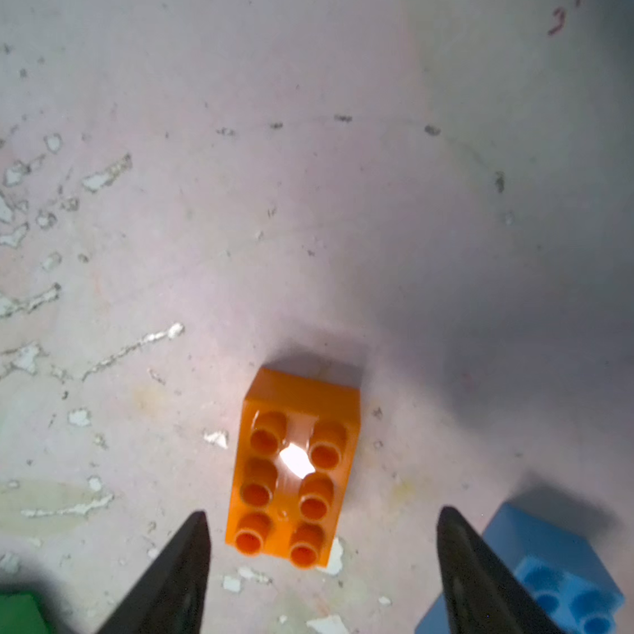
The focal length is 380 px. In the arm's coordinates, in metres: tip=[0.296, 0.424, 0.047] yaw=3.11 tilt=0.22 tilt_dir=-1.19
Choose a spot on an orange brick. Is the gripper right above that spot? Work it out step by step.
Orange brick: pixel (294, 457)
Going straight down, the gripper lands at: (318, 499)
Gap right in the image ≈ -0.007 m
Gap up in the image ≈ 0.011 m
Image right, in the arm's axes = (cos(yaw), sin(yaw)) = (cos(3.11), sin(3.11)) = (-1.000, 0.032)
Image up, in the arm's axes = (-sin(yaw), cos(yaw)) = (-0.032, -1.000)
Move = gap right * image right + gap up * image up = -0.007 * (-1.000, 0.032) + 0.011 * (-0.032, -1.000) = (0.007, -0.011) m
Target = tip + move = (0.296, 0.424) + (0.007, -0.011) = (0.303, 0.413) m
Length of the move = sqrt(0.007^2 + (-0.011)^2) = 0.013 m
Lined up (within 0.02 m)? 0.013 < 0.02, so yes
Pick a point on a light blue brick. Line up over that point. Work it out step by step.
Light blue brick: pixel (544, 568)
Going straight down, the gripper lands at: (318, 499)
Gap right in the image ≈ 0.065 m
Gap up in the image ≈ -0.020 m
Image right, in the arm's axes = (cos(yaw), sin(yaw)) = (cos(3.11), sin(3.11)) = (-1.000, 0.032)
Image up, in the arm's axes = (-sin(yaw), cos(yaw)) = (-0.032, -1.000)
Move = gap right * image right + gap up * image up = 0.065 * (-1.000, 0.032) + (-0.020) * (-0.032, -1.000) = (-0.064, 0.022) m
Target = tip + move = (0.296, 0.424) + (-0.064, 0.022) = (0.232, 0.446) m
Length of the move = sqrt((-0.064)^2 + 0.022^2) = 0.068 m
Already lined up (within 0.02 m)? 0.068 >= 0.02, so no
